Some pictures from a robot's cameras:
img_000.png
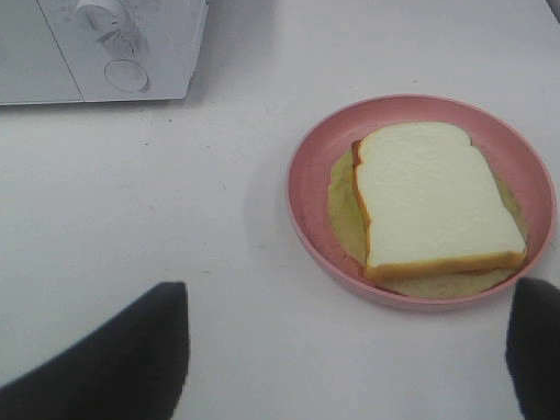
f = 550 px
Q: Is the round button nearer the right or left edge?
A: left
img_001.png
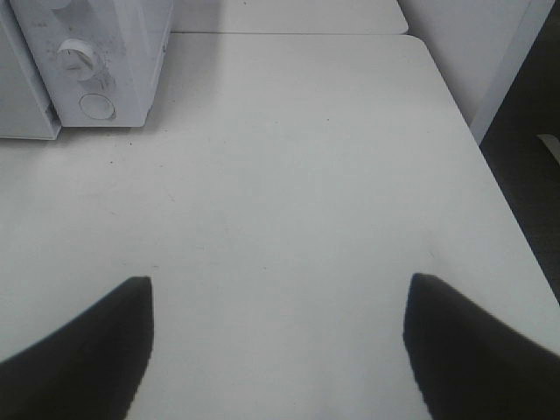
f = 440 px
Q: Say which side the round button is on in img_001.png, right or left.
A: left
